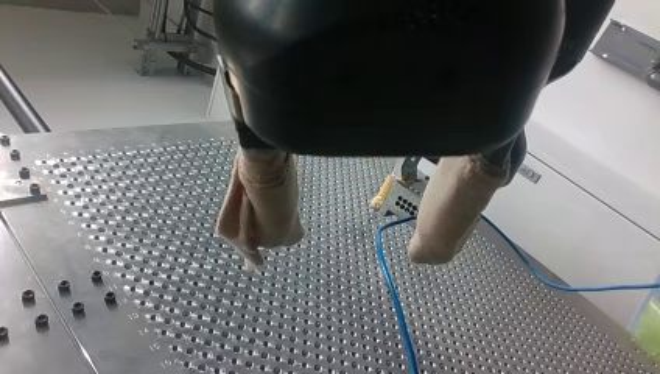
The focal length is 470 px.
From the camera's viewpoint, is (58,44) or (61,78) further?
(58,44)

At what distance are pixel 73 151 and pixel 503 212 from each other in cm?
111.9

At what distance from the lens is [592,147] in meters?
1.231

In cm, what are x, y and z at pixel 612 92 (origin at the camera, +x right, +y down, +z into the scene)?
(70.2, -27.6, 120.3)

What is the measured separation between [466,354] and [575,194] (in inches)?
32.45

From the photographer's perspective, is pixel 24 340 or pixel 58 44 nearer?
pixel 24 340

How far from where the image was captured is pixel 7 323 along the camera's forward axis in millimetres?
399

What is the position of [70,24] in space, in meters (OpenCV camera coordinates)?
(-1.342, -0.900, 2.404)

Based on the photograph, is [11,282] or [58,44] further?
[58,44]

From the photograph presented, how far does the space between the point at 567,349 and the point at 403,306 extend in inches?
10.33

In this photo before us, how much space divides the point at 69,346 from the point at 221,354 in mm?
131

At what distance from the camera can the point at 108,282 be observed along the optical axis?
0.470m

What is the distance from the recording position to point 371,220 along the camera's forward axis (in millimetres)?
755

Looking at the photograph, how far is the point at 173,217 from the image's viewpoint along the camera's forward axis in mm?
581

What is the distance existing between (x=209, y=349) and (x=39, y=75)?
1.948 meters

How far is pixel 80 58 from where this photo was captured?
7.104 feet

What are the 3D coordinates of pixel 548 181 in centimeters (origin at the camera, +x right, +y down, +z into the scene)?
(57.3, -5.4, 127.5)

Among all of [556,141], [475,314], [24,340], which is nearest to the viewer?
[24,340]

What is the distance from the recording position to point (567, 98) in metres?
1.259

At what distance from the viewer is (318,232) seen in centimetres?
67.2

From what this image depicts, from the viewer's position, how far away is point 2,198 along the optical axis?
0.497 metres

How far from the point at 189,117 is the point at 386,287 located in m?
1.725

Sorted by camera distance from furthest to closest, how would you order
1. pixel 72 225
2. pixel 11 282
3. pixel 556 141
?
pixel 556 141 → pixel 72 225 → pixel 11 282
